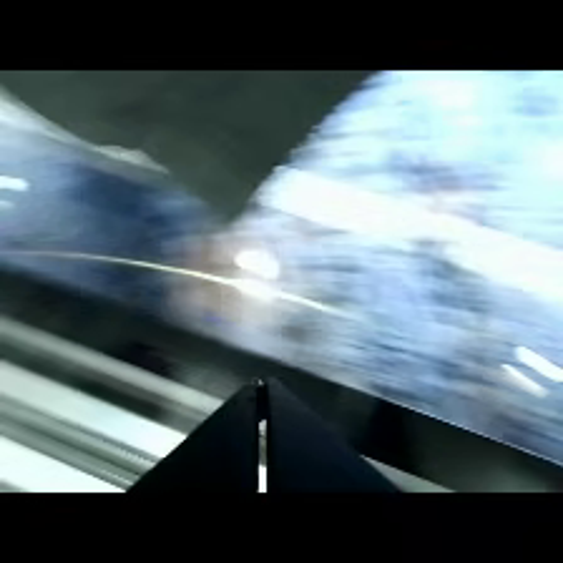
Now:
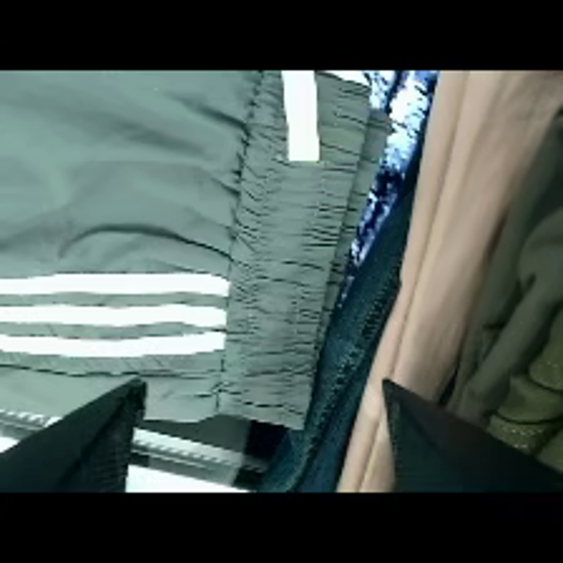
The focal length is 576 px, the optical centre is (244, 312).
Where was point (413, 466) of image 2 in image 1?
on the gripper
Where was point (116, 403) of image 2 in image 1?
on the gripper
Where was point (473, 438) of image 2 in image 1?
on the gripper
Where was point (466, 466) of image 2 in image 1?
on the gripper
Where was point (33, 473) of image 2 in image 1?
on the gripper
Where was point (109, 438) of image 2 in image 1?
on the gripper
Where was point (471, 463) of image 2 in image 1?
on the gripper
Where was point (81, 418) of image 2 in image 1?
on the gripper
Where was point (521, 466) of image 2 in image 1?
on the gripper
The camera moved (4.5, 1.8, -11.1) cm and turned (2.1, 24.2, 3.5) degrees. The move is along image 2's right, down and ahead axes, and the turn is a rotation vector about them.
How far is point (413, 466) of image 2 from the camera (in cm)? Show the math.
Same point in image 1: it moves with the camera, so can't triangulate
Depth ≈ 13.8 cm
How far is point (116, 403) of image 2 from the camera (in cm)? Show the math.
Same point in image 1: it moves with the camera, so can't triangulate
Depth ≈ 14.3 cm
